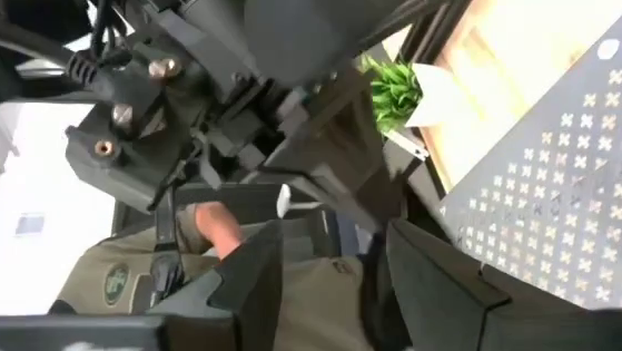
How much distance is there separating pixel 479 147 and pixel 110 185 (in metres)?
0.466

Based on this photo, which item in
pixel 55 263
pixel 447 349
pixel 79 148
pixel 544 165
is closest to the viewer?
pixel 447 349

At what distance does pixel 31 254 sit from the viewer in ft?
10.232

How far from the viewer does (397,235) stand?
0.097m

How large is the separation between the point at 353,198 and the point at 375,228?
0.021 m

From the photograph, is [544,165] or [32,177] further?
[32,177]

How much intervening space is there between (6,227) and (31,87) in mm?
4075

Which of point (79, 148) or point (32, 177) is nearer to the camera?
point (79, 148)

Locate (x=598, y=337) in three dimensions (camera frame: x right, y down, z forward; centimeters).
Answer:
(3.2, 1.8, 4.0)

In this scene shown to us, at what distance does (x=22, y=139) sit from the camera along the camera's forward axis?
3644 millimetres

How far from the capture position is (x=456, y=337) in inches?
2.71

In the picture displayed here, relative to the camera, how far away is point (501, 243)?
254mm

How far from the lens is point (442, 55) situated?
55.5cm

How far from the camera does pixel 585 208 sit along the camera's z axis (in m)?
0.197

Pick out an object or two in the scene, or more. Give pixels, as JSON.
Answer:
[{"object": "olive shirt", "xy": [132, 280]}]

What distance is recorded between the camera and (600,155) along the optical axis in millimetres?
189

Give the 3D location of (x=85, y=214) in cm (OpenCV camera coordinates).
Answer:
(-211.7, 36.5, 334.4)

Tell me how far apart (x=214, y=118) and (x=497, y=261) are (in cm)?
22.0
